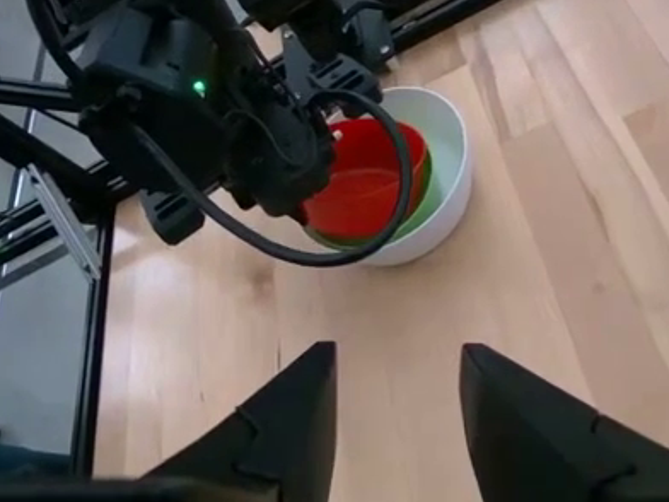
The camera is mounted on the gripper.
**Question:** Sighting down the gripper, is the red bowl near x=349, y=210 within 0.04m of that line?
**Answer:** nope

**Question:** Give me the side offset to the white bowl near x=417, y=106, measured from the fingertips. In m, please.
**Answer:** About 0.045m to the right.

**Question:** What is the distance between the camera and the red bowl near x=349, y=210, in m?
**Answer:** About 0.438m.

